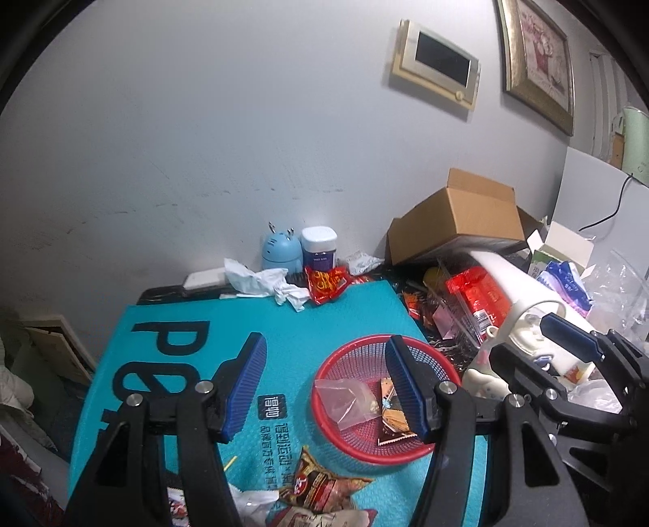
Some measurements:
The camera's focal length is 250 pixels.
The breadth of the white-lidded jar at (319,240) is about 6.8 centimeters.
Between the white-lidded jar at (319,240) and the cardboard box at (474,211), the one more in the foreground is the cardboard box.
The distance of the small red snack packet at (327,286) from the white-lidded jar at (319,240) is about 9.3 centimeters.
